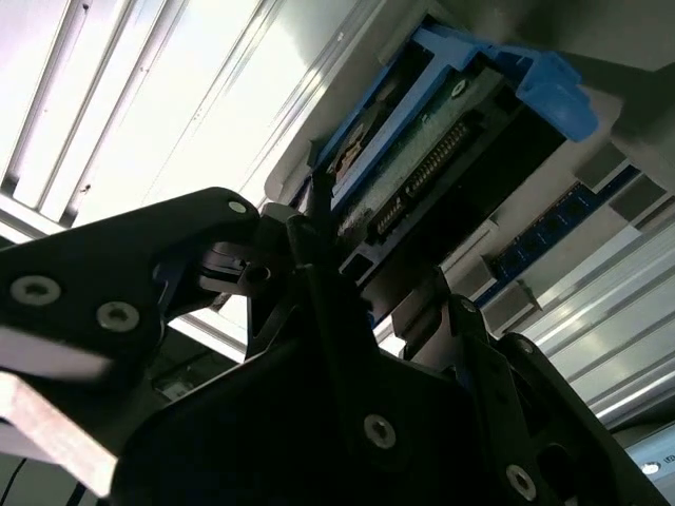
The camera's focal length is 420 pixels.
Which is nearest the camera out of point x=137, y=129 and point x=379, y=276?
Options: point x=137, y=129 | point x=379, y=276
point x=379, y=276
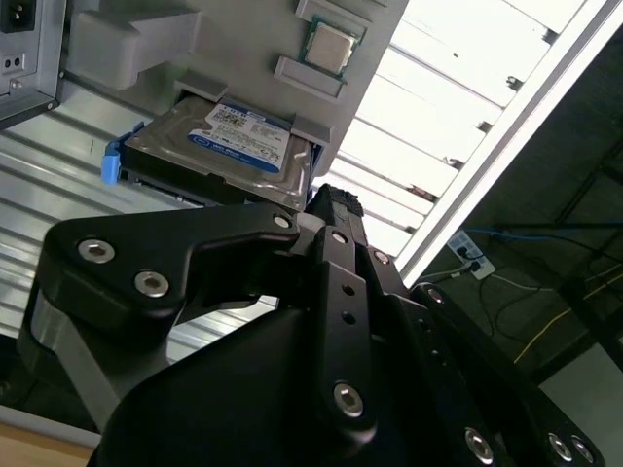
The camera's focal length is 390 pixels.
Which is nearest the camera out of point x=468, y=89 and point x=535, y=449?
Options: point x=535, y=449 | point x=468, y=89
point x=535, y=449
